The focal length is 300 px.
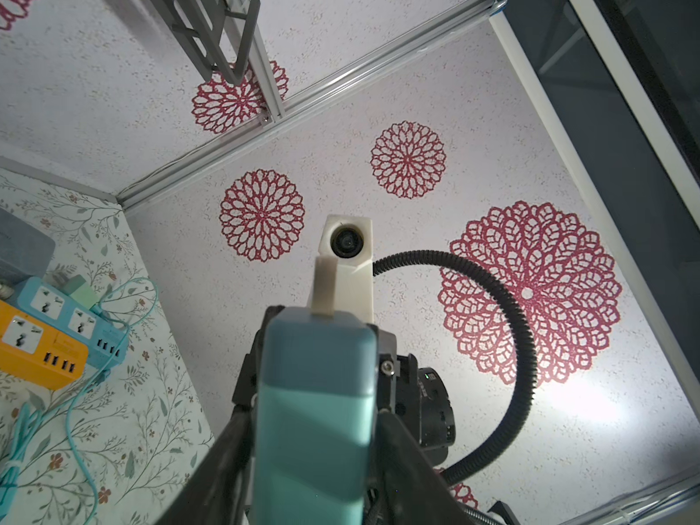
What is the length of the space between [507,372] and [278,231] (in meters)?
0.59

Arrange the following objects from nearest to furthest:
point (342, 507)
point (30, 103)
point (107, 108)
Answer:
1. point (342, 507)
2. point (30, 103)
3. point (107, 108)

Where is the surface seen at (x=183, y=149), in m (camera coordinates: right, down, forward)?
(-0.371, -0.236, 0.619)

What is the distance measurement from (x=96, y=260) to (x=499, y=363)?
0.82 metres

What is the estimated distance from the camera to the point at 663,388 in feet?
2.28

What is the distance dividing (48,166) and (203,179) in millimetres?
280

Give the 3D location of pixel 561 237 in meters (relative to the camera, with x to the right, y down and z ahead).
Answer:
(0.454, -0.051, 0.692)

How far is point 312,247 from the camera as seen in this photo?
683mm

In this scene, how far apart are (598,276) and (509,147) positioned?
321 mm

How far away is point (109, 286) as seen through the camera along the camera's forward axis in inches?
18.72

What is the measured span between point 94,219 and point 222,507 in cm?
63.8

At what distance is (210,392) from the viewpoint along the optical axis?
666 millimetres

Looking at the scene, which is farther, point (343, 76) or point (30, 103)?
point (343, 76)

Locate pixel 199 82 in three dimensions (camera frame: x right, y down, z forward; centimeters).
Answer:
(-26.2, -29.2, 48.5)

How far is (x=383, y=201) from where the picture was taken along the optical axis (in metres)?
0.69

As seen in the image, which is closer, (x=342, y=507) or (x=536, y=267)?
(x=342, y=507)

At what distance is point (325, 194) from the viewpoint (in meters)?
0.69

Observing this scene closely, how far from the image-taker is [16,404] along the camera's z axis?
0.932 feet

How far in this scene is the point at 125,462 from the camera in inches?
14.92

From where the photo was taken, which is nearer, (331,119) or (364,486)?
(364,486)

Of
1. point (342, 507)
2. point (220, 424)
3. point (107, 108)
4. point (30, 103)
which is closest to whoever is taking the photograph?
point (342, 507)

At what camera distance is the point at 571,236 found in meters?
0.69

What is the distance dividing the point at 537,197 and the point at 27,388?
90.9 cm
